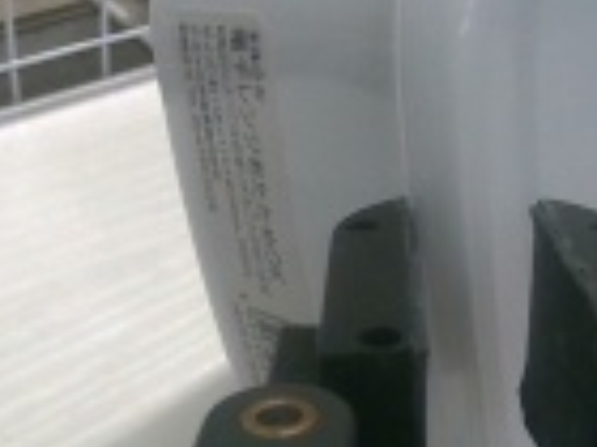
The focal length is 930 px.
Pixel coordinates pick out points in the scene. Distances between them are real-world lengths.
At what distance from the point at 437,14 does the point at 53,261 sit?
0.400 m

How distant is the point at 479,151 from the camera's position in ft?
0.387

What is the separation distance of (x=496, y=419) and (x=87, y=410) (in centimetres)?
30.9

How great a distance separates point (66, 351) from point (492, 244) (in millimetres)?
351

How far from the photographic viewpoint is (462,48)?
114 millimetres

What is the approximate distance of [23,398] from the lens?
41.8 centimetres

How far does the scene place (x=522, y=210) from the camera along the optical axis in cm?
12.5

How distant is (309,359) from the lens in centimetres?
9.0

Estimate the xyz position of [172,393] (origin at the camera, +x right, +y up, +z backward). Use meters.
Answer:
(-0.056, -0.077, -0.423)

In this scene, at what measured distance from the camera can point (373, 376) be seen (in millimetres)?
82

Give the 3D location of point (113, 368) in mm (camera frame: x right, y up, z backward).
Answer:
(-84, -67, -434)

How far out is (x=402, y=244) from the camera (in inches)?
4.14

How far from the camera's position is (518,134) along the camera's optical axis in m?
0.121

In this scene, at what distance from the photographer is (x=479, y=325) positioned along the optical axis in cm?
12.7

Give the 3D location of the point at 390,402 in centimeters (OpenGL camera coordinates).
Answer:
(0.8, -1.6, -8.3)
